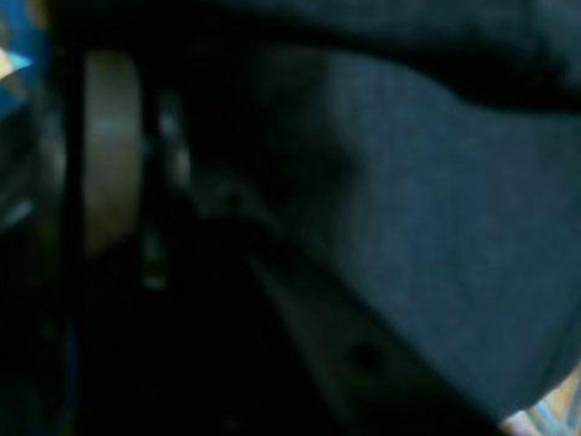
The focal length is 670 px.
### How far is the spot at pixel (133, 106) from where the picture was taken?
The image puts the spot at pixel (133, 106) at a depth of 9.5 cm.

### whats closer to the camera the spot at pixel (336, 382) or the spot at pixel (8, 14)
Looking at the spot at pixel (336, 382) and the spot at pixel (8, 14), what sits nearer the lens is the spot at pixel (336, 382).

### How far away from the viewer does the spot at pixel (28, 228) sit?
The spot at pixel (28, 228) sits 8.5 cm from the camera.

### At what distance from the camera does the spot at pixel (298, 271) appear?
The distance from the camera to the spot at pixel (298, 271) is 8.1 cm.

### what is distance of the spot at pixel (19, 207) to the camera
The spot at pixel (19, 207) has a depth from the camera of 8.3 cm.

### how far apart the spot at pixel (19, 207) and the spot at pixel (336, 382)
The actual distance between the spot at pixel (19, 207) and the spot at pixel (336, 382) is close to 4.4 cm.

